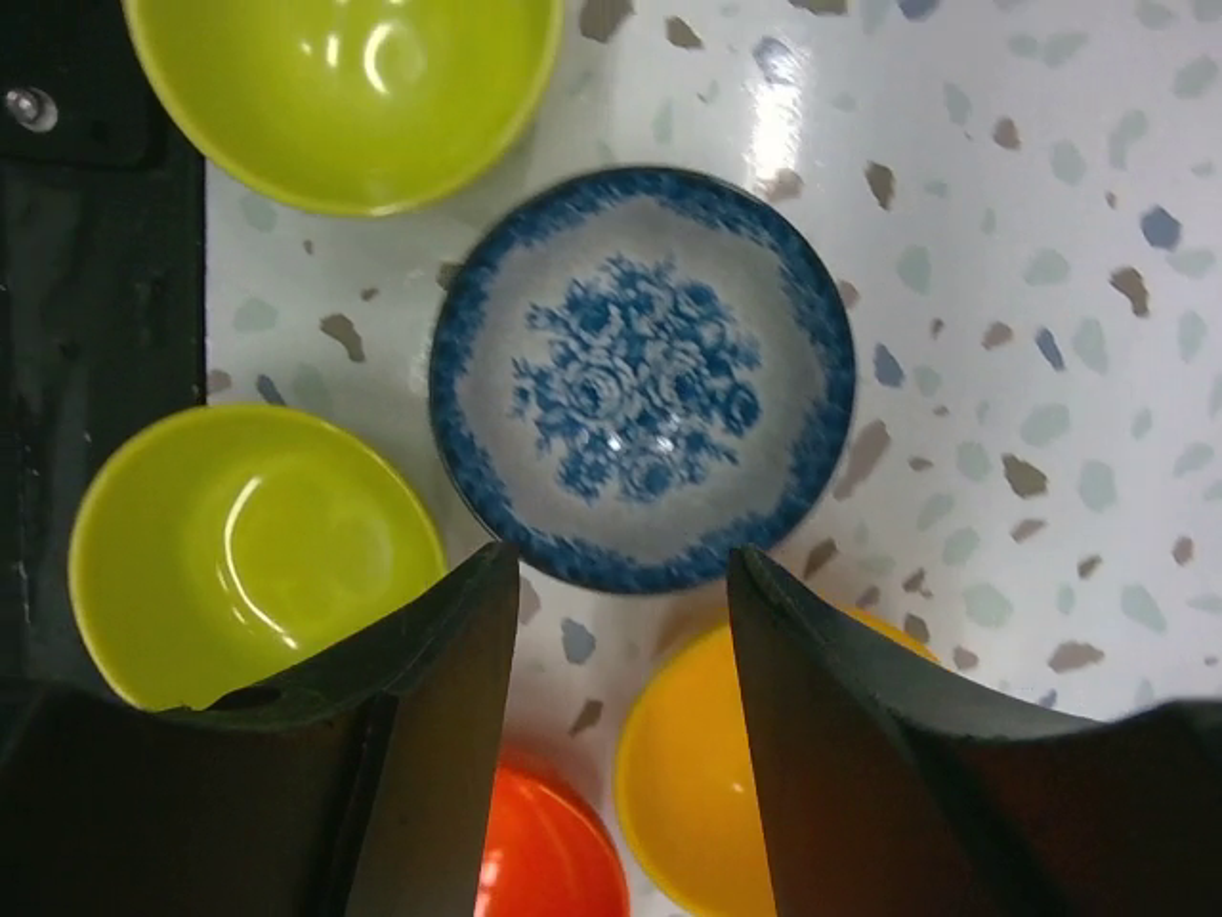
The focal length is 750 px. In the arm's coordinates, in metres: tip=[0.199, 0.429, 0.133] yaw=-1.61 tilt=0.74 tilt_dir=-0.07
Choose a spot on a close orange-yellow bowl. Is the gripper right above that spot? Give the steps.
Close orange-yellow bowl: pixel (697, 784)
Going straight down, the gripper lands at: (612, 480)
Gap right in the image ≈ 0.030 m
Gap up in the image ≈ -0.106 m
Image right, in the arm's axes = (cos(yaw), sin(yaw)) = (cos(-1.61), sin(-1.61)) = (-0.039, -0.999)
Image up, in the arm's axes = (-sin(yaw), cos(yaw)) = (0.999, -0.039)
Move = gap right × image right + gap up × image up = 0.030 × (-0.039, -0.999) + (-0.106) × (0.999, -0.039) = (-0.107, -0.026) m
Goal = tip + move = (0.199, 0.429) + (-0.107, -0.026) = (0.092, 0.403) m
Length of the move = √((-0.107)² + (-0.026)²) = 0.110 m
Lined up (within 0.02 m)? 0.110 ≥ 0.02, so no
